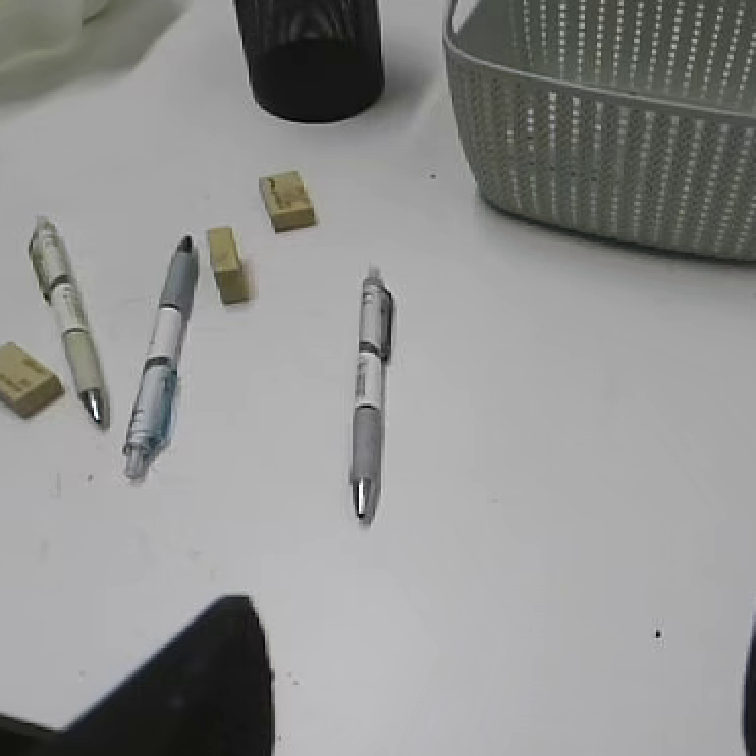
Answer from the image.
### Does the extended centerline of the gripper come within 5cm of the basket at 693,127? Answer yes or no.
No.

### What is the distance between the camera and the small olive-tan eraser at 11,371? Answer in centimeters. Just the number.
43.3

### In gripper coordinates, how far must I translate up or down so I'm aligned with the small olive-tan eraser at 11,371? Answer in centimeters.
7.5 down

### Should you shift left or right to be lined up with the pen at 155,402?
left

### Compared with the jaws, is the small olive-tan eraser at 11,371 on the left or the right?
left

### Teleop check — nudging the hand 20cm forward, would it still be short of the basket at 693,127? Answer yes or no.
Yes.

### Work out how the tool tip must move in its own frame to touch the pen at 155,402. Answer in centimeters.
14.9 left, 8.7 down, 30.8 forward

